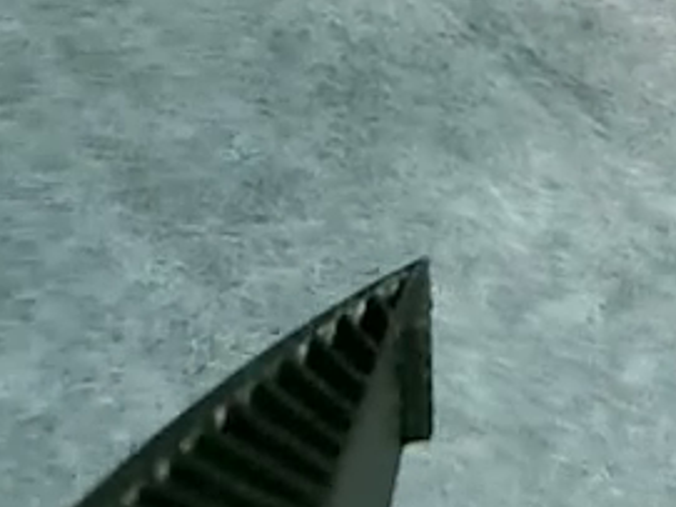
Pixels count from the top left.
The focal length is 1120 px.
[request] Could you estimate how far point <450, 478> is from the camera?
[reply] Depth: 8.1 inches.
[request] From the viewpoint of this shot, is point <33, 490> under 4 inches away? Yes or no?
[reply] no
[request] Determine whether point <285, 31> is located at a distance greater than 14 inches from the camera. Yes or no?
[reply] no
